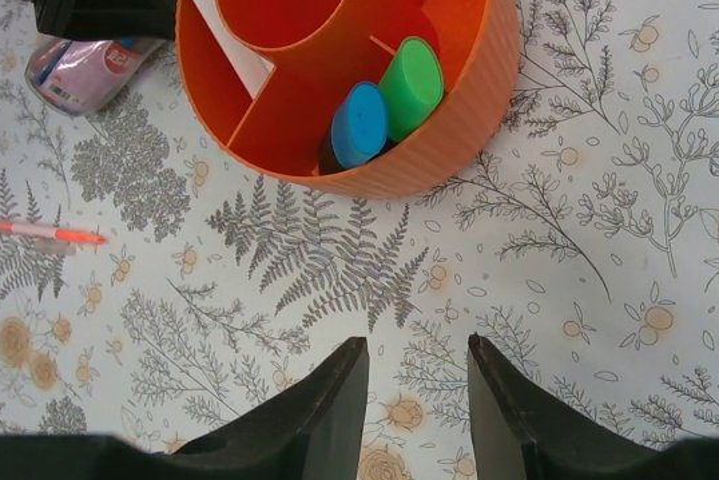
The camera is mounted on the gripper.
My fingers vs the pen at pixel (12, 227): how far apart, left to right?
left 32.8 cm
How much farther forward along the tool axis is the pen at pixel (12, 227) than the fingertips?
21.8 cm
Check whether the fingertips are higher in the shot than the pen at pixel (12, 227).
no
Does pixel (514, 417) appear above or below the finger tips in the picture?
below
